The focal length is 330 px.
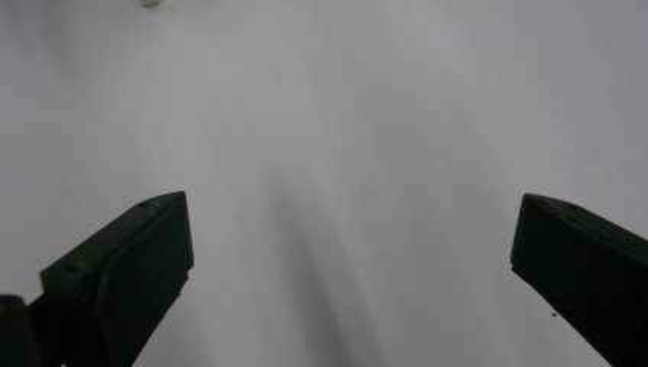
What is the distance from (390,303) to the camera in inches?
6.63

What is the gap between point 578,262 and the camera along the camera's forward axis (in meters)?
0.071

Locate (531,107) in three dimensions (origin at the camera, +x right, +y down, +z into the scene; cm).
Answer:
(12.6, -4.6, 20.1)

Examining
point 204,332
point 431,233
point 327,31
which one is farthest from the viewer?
point 327,31

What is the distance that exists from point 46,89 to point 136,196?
0.263ft

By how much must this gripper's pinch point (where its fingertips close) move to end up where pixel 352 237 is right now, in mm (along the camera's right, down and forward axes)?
(6, 22, 62)

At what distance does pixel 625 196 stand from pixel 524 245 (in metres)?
0.165

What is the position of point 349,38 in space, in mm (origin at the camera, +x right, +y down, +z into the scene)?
(16, -87, 201)

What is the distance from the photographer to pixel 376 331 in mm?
165

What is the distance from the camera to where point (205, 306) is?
0.161 metres

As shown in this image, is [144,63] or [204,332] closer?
[204,332]

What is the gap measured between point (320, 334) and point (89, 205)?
133 millimetres

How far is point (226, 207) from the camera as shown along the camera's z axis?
17.3cm

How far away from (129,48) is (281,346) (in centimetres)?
18.3

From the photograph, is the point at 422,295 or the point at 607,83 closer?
the point at 422,295

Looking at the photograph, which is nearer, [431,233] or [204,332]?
[204,332]

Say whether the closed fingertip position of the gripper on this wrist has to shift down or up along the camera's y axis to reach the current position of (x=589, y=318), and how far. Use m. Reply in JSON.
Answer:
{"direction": "down", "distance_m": 0.022}

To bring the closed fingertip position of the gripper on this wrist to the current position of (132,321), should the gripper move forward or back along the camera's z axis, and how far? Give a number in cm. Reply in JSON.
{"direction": "back", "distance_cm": 5.0}

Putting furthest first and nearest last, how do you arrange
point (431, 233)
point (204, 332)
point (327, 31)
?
1. point (327, 31)
2. point (431, 233)
3. point (204, 332)

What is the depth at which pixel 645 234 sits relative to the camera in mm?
188

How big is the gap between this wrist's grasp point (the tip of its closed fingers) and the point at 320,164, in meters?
0.072

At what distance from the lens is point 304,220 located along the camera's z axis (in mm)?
174

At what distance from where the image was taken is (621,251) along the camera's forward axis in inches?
2.48

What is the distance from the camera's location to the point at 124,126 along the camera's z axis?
17.8 cm

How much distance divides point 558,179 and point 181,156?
0.213 meters

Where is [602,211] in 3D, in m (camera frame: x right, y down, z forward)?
(0.161, 0.017, 0.190)

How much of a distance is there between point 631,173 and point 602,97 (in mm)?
50
